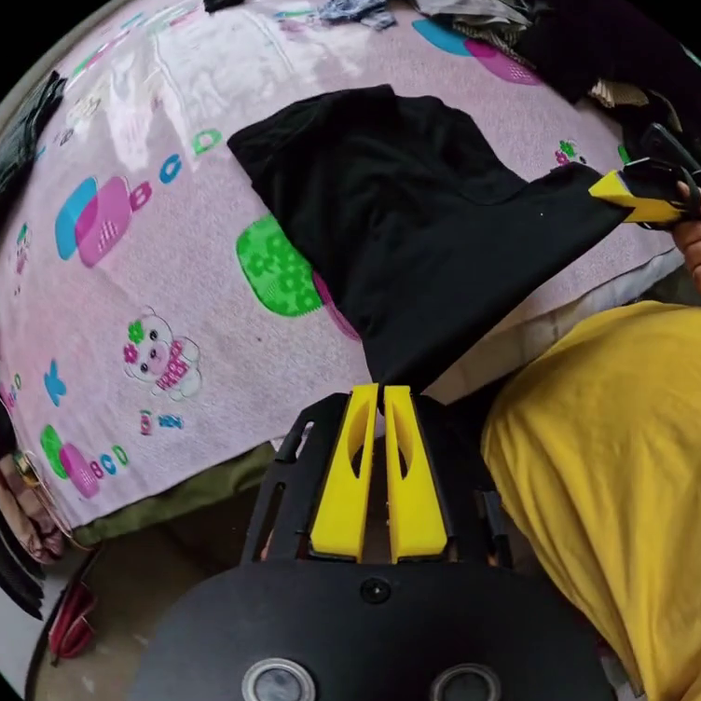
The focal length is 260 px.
[request] How far into the scene is point (x=173, y=225), counting from the camera (millimetres)?
[reply] 353 mm
[request] i need the depth for the black sleeveless shirt at (x=410, y=226)
Report lengths in millimetres.
[reply] 346 mm
[request] Compute the depth of point (x=216, y=499) in camera coordinates. Report lengths in millimetres.
[reply] 416 mm
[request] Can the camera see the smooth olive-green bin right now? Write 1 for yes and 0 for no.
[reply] 0
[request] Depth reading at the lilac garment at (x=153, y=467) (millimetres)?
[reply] Can't see any lilac garment
